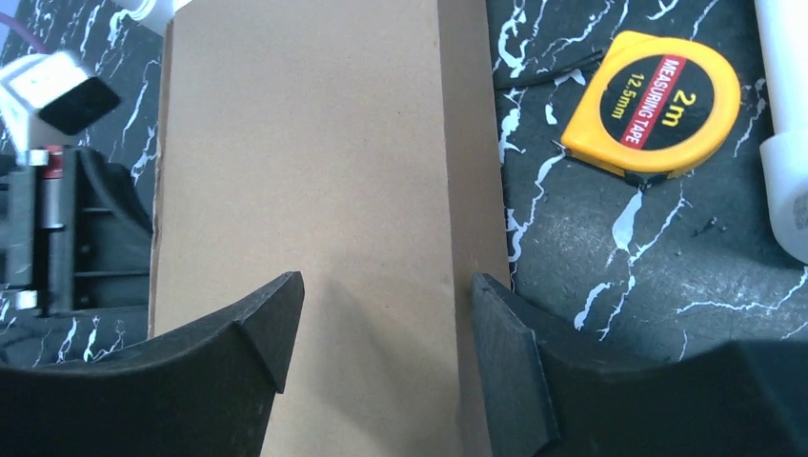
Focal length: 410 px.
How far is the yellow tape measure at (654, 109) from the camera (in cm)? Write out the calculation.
Real size ≈ 5.6 cm
Edges: (593, 77), (721, 144)
Size in pixels = √((721 - 593)² + (144 - 77)²) = 144 px
Depth = focal length × real size / size in pixels = 410 × 5.6 / 144 = 15.9 cm
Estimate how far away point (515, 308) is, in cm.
10.3
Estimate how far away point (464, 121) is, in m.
0.17
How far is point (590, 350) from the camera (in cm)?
7.4
